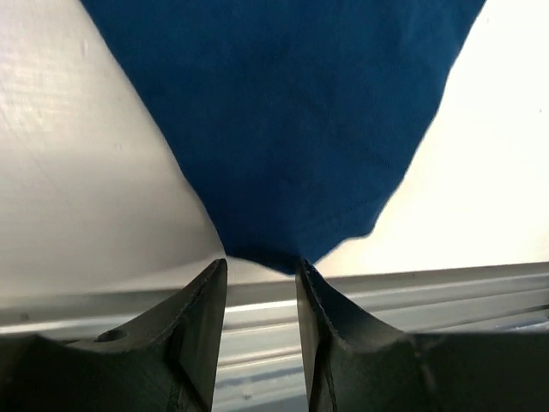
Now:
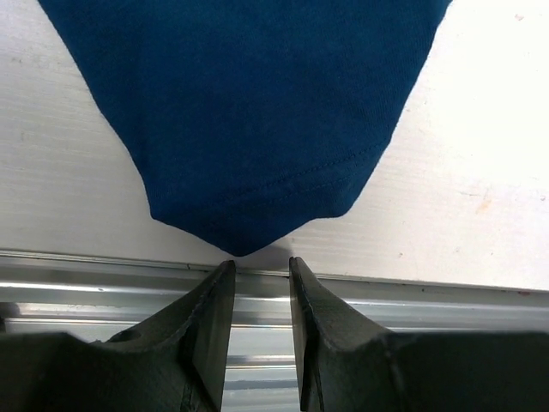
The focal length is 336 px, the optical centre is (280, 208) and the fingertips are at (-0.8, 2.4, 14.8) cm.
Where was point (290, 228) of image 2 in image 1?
[326, 248]
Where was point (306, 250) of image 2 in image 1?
[331, 260]
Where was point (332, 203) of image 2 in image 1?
[362, 226]
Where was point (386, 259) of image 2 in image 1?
[400, 258]
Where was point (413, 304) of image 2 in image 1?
[412, 289]
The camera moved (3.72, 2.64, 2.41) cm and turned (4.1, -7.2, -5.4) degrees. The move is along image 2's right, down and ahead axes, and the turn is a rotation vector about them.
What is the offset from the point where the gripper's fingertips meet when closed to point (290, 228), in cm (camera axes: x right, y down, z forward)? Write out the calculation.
Match in image 1: (326, 248)
Lens distortion: small
With the camera's turn undone = (326, 248) rotated by (-4.1, 7.2, 5.4) degrees = (365, 280)
Parallax in x = 365 − 290 = 75 px
Pixels from centre = 365 − 280 = 85 px
Depth = (focal length × move right − pixels from centre × move ahead) / parallax = (336 × 3.72 − 85 × 2.41) / 75 = (1249.92 − 204.85) / 75 = 1045.07 / 75 = 13.9 cm
Right of the camera = (x − centre x) × depth / focal length = (290 − 280) × 13.9 / 336 = 0.4 cm
Down from the camera = (y − centre y) × depth / focal length = (228 − 208) × 13.9 / 336 = 0.8 cm
From the fingertips = (right, down, depth) − fingertips = (0.4, 0.8, 13.9) − (-0.8, 2.4, 14.8) = (1.2, -1.6, -0.9) cm
Is that point where the fingertips would close? maybe
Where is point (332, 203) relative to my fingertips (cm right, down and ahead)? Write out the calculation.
Match in image 1: (362, 226)
Lens distortion: small
With the camera's turn undone = (362, 226) rotated by (-4.1, 7.2, 5.4) degrees = (406, 262)
Parallax in x = 406 − 332 = 74 px
Pixels from centre = 406 − 280 = 126 px
Depth = (focal length × move right − pixels from centre × move ahead) / parallax = (336 × 3.72 − 126 × 2.41) / 74 = (1249.92 − 303.66) / 74 = 946.26 / 74 = 12.8 cm
Right of the camera = (x − centre x) × depth / focal length = (332 − 280) × 12.8 / 336 = 2.0 cm
Down from the camera = (y − centre y) × depth / focal length = (203 − 208) × 12.8 / 336 = -0.2 cm
From the fingertips = (right, down, depth) − fingertips = (2.0, -0.2, 12.8) − (-0.8, 2.4, 14.8) = (2.8, -2.6, -2.0) cm
Is that point where the fingertips would close? no
